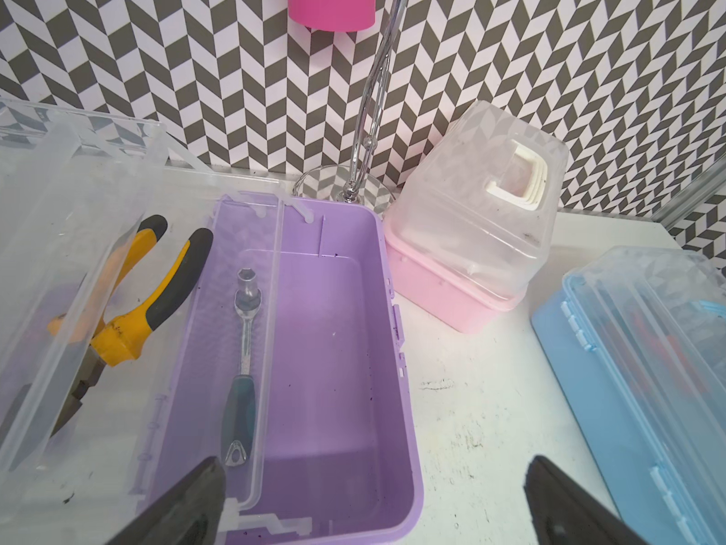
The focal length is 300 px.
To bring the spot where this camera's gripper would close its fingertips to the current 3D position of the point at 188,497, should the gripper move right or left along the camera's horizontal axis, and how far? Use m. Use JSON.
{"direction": "left", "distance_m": 0.043}

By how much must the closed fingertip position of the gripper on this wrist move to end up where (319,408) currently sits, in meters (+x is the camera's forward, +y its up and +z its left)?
(0.176, -0.061, 0.036)

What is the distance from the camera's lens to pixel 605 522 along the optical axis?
0.062 meters

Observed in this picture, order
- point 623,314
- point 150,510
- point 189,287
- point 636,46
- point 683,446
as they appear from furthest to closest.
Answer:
1. point 636,46
2. point 623,314
3. point 683,446
4. point 189,287
5. point 150,510

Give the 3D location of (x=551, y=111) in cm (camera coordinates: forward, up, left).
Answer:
(45.9, 21.8, -27.1)

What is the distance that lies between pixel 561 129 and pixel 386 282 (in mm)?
410

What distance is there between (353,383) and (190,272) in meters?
0.172

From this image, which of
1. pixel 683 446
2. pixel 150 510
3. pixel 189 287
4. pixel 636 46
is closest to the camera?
pixel 150 510

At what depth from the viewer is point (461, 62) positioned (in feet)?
1.300

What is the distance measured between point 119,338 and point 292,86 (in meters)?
0.335

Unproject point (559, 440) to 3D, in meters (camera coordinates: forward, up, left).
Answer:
(0.316, -0.163, -0.203)

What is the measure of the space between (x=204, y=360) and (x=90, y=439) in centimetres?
9.0

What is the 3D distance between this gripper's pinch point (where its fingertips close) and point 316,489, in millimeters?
178

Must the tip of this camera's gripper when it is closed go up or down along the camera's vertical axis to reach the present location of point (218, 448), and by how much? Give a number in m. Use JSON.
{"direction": "down", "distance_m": 0.076}

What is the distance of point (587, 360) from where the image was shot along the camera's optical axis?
0.317m

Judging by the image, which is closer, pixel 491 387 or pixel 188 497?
pixel 188 497

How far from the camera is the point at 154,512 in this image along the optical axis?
0.224ft

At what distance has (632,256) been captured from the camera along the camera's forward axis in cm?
37.7

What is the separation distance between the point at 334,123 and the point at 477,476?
41.9 cm

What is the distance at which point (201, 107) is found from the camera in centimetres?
38.3

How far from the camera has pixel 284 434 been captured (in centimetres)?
25.0

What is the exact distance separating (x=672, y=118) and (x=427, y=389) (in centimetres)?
56.6

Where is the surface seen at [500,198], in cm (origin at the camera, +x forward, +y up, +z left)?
(29.8, 6.6, -13.1)

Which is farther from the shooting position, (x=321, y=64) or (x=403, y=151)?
(x=403, y=151)

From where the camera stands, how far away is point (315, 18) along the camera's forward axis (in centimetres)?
28.7

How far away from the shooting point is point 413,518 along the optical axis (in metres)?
0.177

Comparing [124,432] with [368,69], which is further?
[368,69]
